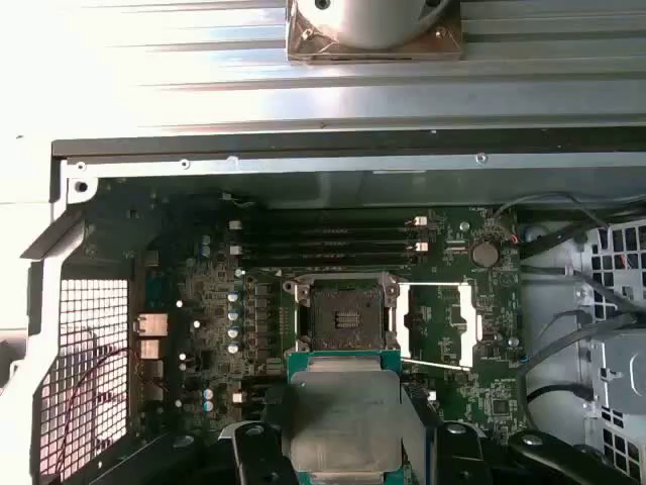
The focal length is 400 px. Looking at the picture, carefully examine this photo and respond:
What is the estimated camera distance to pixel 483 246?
1.062ft

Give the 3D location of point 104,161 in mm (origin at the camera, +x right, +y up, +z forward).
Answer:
(-102, 41, 188)

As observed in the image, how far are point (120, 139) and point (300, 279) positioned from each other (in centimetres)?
17.8

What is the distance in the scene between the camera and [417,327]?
0.33m

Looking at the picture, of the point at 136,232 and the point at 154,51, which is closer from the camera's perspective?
the point at 136,232

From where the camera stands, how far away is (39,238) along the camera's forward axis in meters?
0.19

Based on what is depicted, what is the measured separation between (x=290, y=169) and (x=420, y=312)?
0.630 feet

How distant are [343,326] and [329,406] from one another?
17.0cm

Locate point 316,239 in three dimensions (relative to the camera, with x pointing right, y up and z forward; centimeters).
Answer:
(-0.3, 0.6, 33.2)

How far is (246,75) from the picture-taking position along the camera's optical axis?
368 mm

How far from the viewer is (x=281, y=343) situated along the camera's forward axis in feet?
1.07

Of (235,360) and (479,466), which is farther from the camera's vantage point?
(235,360)

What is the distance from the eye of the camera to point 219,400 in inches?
12.70

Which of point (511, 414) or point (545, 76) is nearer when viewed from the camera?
point (511, 414)

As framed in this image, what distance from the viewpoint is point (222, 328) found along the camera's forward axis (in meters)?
0.33

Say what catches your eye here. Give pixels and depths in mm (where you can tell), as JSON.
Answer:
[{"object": "thin locking lever", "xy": [436, 365]}, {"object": "cpu cover", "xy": [436, 321], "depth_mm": 325}]

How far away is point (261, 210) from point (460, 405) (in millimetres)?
226

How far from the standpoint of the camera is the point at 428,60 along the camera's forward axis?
363 mm
